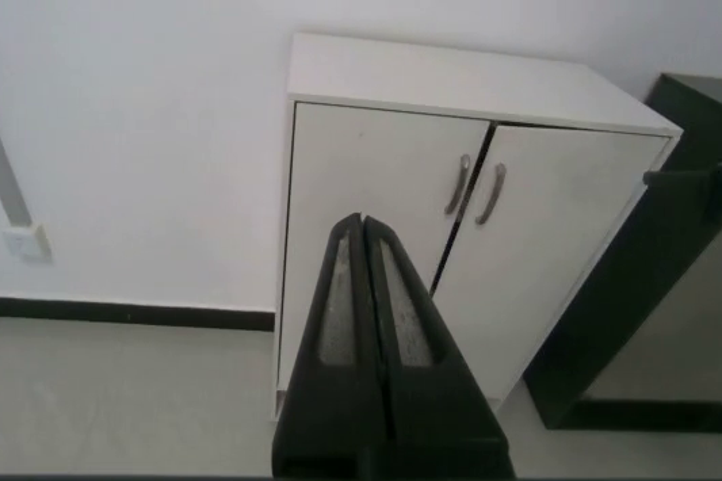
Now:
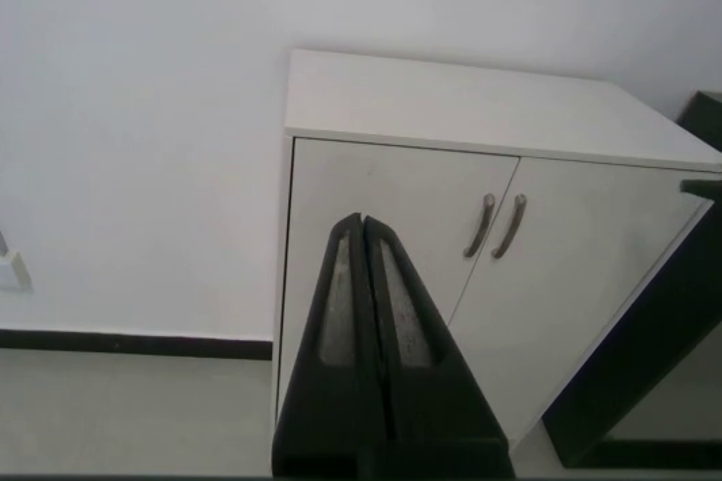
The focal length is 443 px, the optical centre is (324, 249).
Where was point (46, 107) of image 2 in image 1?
[72, 87]
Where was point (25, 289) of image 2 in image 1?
[46, 258]
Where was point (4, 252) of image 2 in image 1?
[28, 224]
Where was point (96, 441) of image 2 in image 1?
[112, 400]
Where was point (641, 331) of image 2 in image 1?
[613, 294]
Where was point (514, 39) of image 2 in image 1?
[493, 25]
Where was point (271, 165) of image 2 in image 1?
[275, 142]
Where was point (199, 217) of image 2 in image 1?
[209, 191]
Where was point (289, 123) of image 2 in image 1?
[291, 90]
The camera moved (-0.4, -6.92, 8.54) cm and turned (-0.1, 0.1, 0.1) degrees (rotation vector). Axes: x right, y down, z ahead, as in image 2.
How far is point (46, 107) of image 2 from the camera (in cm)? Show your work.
Same point in image 1: (72, 87)
Lens distortion: small
With the camera's turn undone = (72, 87) rotated by (0.1, -0.1, -0.1) degrees = (71, 86)
Shift in x = 71 - 46 = 25 px
Pixels from centre = 71 - 324 = -253 px
Depth = (focal length * move right - pixels from centre * move ahead) / shift = (443 * (-0.4) - (-253) * 8.54) / 25 = (-177.2 - (-2160.62)) / 25 = 1983.42 / 25 = 79.3 cm
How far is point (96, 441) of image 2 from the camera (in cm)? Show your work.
Same point in image 1: (112, 400)
Lens distortion: small
With the camera's turn undone = (112, 400) rotated by (0.1, -0.1, -0.1) degrees = (111, 400)
Shift in y = 400 - 441 = -41 px
Pixels from centre = 400 - 249 = 151 px
Depth = (focal length * move down - pixels from centre * move ahead) / shift = (443 * (-6.92) - 151 * 8.54) / (-41) = (-3065.56 - 1289.54) / (-41) = -4355.1 / (-41) = 106.2 cm
